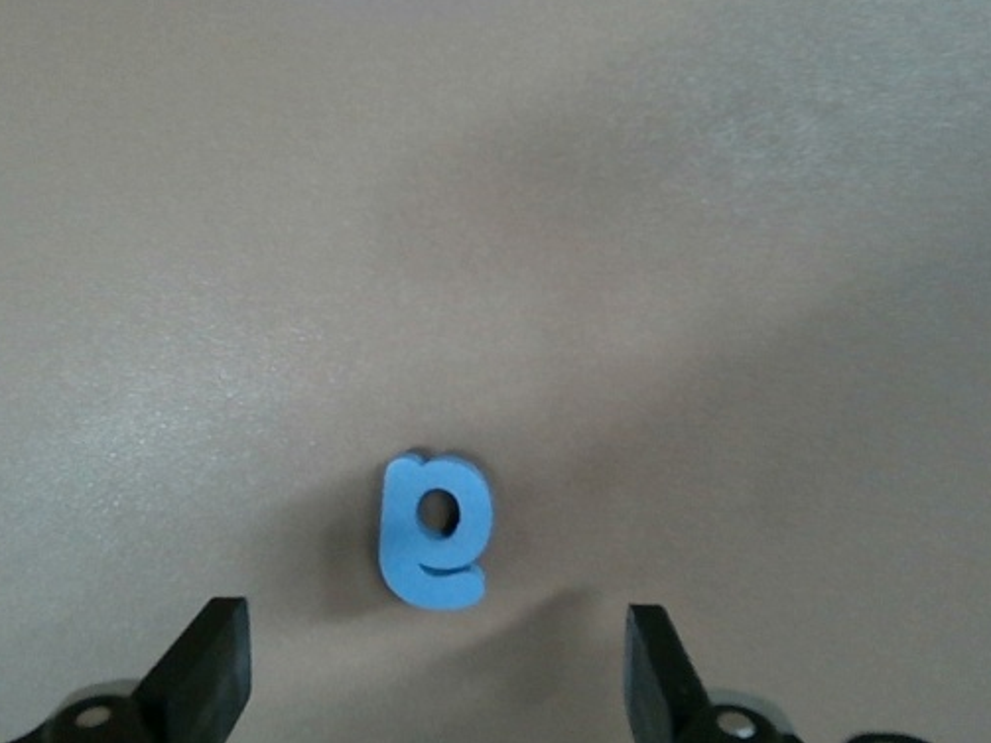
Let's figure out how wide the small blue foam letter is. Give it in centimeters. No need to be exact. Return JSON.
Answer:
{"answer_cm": 2}
